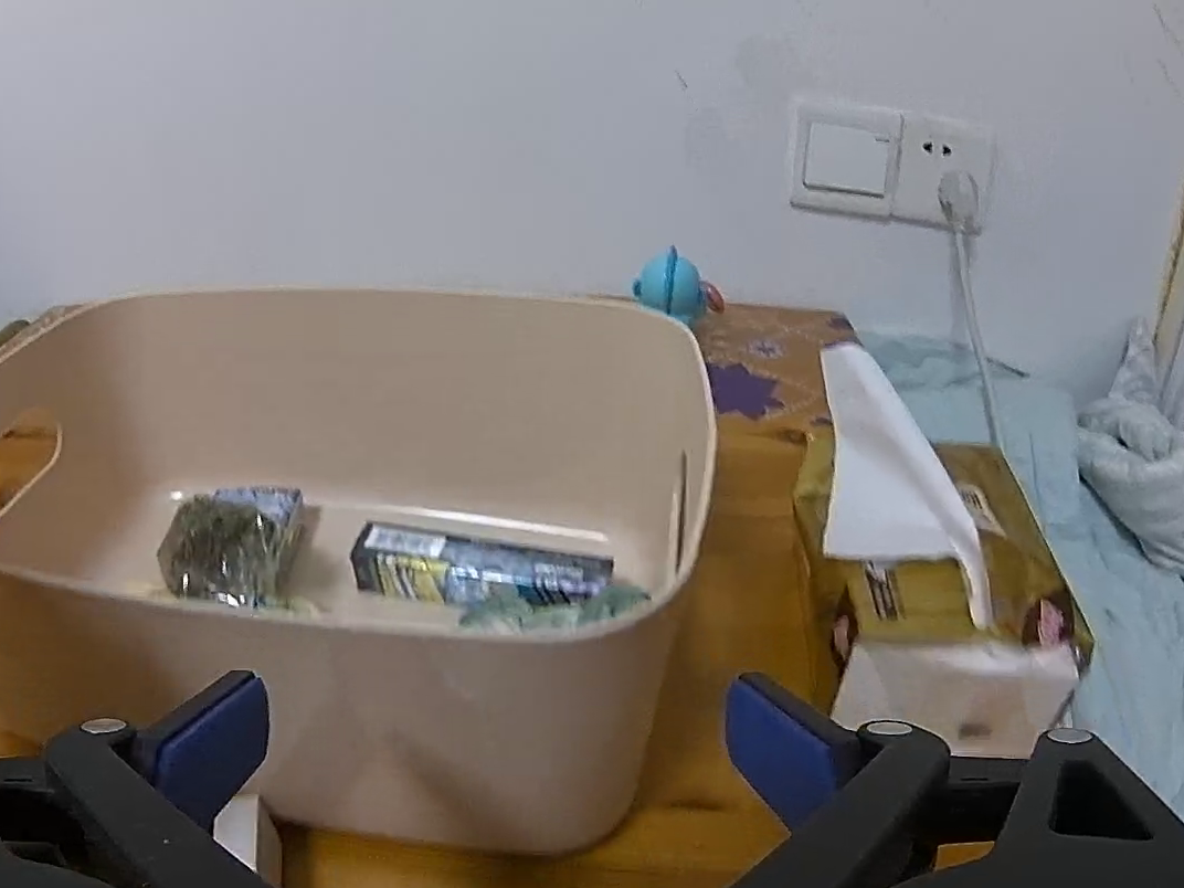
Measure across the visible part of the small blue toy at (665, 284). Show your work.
Actual size ~ 5.5 cm
Opposite edges: (646, 264), (701, 320)
Size in the image = sqrt((701 - 646)**2 + (320 - 264)**2) = 78 px
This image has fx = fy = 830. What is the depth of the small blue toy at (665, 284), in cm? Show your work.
Depth = focal length * actual size / size in the image = 830 * 5.5 / 78 = 58.5 cm
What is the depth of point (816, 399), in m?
0.51
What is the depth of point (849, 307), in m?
0.64
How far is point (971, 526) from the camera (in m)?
0.27
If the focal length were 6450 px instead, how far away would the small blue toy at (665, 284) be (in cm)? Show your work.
Depth = focal length * actual size / size in the image = 6450 * 5.5 / 78 = 454.8 cm
